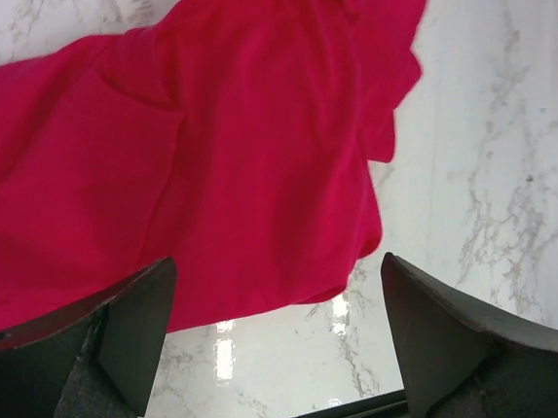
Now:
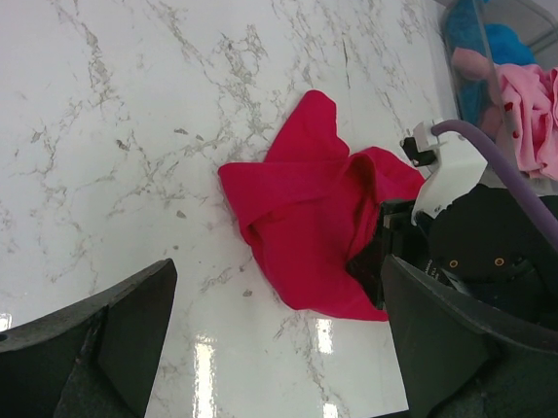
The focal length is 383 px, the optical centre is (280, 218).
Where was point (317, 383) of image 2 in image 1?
[349, 360]
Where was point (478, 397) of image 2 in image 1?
on the gripper
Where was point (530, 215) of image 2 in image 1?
moved
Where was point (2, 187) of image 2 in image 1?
out of view
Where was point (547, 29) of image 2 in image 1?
out of view
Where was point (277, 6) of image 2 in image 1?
out of view
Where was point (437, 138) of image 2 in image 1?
moved
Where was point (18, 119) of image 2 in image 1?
out of view
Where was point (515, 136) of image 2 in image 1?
out of view
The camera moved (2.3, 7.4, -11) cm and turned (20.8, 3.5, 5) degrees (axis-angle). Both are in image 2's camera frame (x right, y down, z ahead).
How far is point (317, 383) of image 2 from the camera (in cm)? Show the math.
Same point in image 1: (349, 360)
Lens distortion: small
With the camera's turn undone = (349, 360) rotated by (-20.8, -3.5, -5) degrees = (360, 541)
Shift in y = 541 - 383 = 158 px
Pixels from centre = 541 - 218 = 323 px
Depth = (focal length * move down - pixels from centre * move ahead) / shift = (383 * 7.4 - 323 * (-11)) / 158 = (2834.2 - (-3553)) / 158 = 6387.2 / 158 = 40.4 cm
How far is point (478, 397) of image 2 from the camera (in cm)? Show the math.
Same point in image 1: it moves with the camera, so can't triangulate
Depth ≈ 7.7 cm
